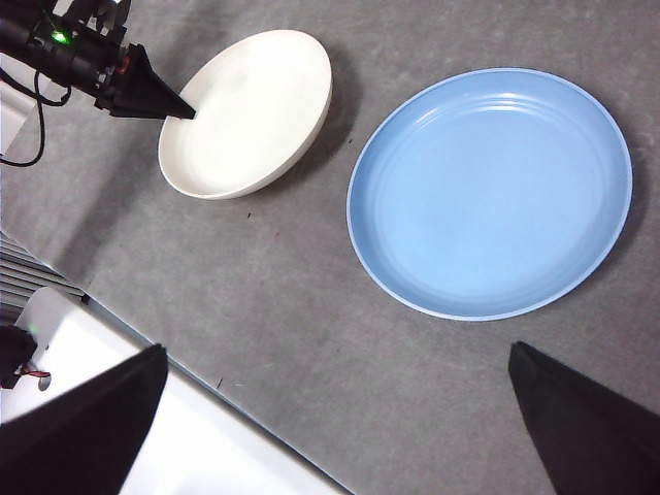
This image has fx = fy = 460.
State whether the overexposed white plate at pixel column 260, row 97 lies to the right or left of the blue plate at pixel column 491, row 188 as seen in the image.
Left

Is the overexposed white plate at pixel column 260, row 97 down or up from the blue plate at pixel column 491, row 188 as it appears in the image?
Up

